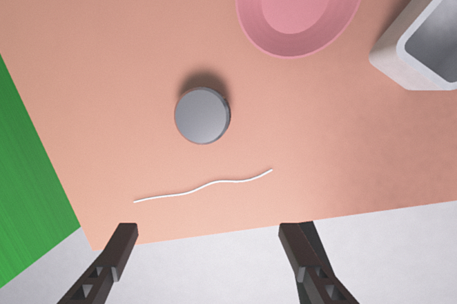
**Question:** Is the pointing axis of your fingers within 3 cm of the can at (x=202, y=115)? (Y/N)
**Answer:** Y

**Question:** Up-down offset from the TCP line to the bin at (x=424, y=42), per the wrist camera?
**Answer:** up 10.6 cm

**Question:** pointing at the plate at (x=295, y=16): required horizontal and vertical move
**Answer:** right 11.6 cm; up 14.1 cm

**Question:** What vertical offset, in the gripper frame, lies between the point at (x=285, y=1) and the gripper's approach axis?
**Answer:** up 15.8 cm

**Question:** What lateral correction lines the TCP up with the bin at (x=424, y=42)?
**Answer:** right 27.1 cm

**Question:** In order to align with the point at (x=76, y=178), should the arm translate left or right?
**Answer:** left

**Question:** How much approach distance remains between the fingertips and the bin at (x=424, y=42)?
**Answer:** 24.3 cm

